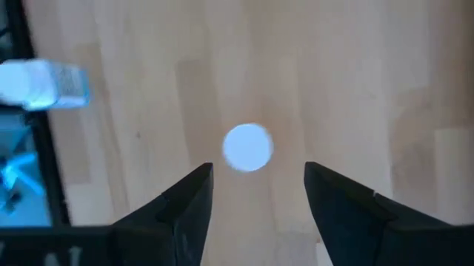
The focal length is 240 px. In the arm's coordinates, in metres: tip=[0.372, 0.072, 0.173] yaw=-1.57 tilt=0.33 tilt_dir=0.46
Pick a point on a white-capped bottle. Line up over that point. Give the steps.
White-capped bottle: at (248, 148)
Spot straight below the gripper: (263, 146)
Error right in the picture ≈ -0.013 m
Error up in the picture ≈ -0.001 m
Picture right, in the arm's axes = (cos(yaw), sin(yaw)) = (cos(-1.57), sin(-1.57)) = (0.001, -1.000)
Picture up, in the arm's axes = (-sin(yaw), cos(yaw)) = (1.000, 0.001)
Move = error right × picture right + error up × picture up = -0.013 × (0.001, -1.000) + (-0.001) × (1.000, 0.001) = (-0.001, 0.013) m
Goal = tip + move = (0.372, 0.072) + (-0.001, 0.013) = (0.371, 0.085) m
Length of the move = √((-0.001)² + 0.013²) = 0.013 m
Lined up before moving (within 0.02 m)? 0.013 < 0.02, so yes
